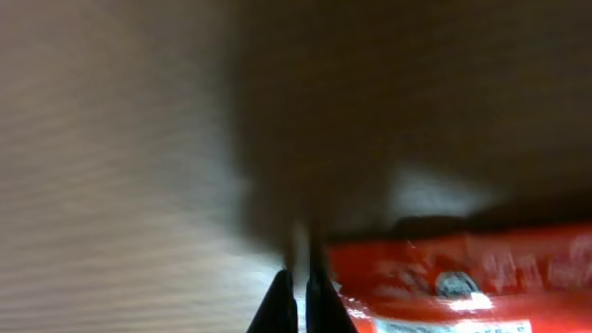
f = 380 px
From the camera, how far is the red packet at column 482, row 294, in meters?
Roughly 0.078 meters from the viewpoint.
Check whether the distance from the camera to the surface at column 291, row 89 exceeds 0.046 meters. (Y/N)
Y
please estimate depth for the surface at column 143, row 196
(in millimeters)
Depth: 96 millimeters.
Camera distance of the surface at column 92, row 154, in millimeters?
The depth is 94 millimeters.
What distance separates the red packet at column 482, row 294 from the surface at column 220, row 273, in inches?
That's roughly 2.5 inches.
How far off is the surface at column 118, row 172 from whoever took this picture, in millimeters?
It's roughly 94 millimeters from the lens.
